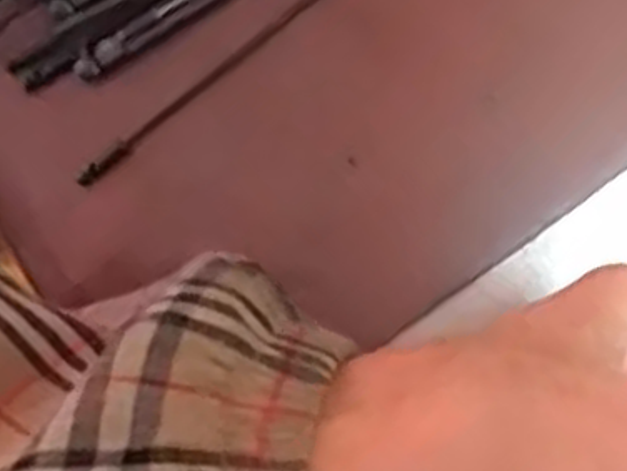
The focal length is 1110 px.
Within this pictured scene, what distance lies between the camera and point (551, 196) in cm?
31.6

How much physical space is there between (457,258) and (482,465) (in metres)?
0.12

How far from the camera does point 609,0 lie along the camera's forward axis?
1.070 ft

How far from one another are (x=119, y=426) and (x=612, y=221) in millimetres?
165

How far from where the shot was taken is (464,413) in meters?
0.21

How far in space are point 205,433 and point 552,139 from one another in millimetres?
155

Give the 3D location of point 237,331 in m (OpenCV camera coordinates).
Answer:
(-0.014, 0.019, 0.219)

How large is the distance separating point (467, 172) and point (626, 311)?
3.74 inches

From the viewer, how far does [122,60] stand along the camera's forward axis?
33.4cm

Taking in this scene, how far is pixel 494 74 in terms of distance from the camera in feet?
1.07

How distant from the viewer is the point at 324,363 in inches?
8.86

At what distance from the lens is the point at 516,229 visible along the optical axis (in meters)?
0.32

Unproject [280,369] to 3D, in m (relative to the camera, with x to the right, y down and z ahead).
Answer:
(-0.006, 0.026, 0.217)

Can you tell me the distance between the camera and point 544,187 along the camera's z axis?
12.48 inches

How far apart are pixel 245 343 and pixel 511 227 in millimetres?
122

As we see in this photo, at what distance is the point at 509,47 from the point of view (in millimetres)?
327

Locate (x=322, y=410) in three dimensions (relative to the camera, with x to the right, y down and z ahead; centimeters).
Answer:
(0.2, 3.3, 21.5)
